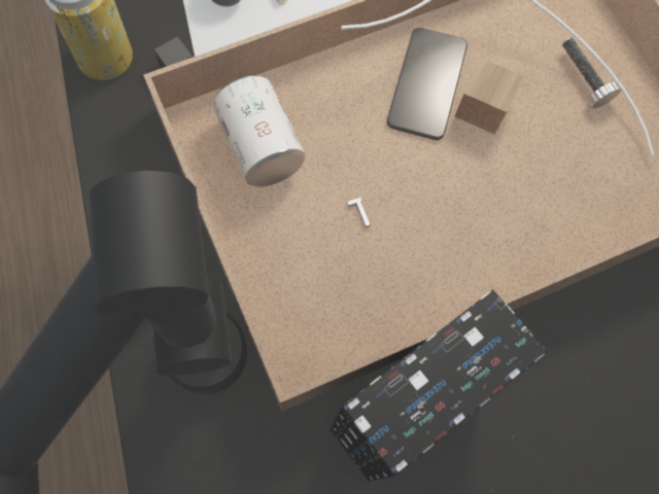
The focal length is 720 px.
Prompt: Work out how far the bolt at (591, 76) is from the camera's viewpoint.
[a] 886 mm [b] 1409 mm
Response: [a] 886 mm

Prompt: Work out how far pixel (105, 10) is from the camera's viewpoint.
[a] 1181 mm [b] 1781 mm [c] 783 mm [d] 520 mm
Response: [c] 783 mm

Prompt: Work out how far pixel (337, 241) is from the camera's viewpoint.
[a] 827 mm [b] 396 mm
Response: [a] 827 mm

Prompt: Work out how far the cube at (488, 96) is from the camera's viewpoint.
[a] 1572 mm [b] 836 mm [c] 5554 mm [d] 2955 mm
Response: [b] 836 mm

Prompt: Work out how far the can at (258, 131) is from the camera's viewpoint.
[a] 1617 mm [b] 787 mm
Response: [b] 787 mm

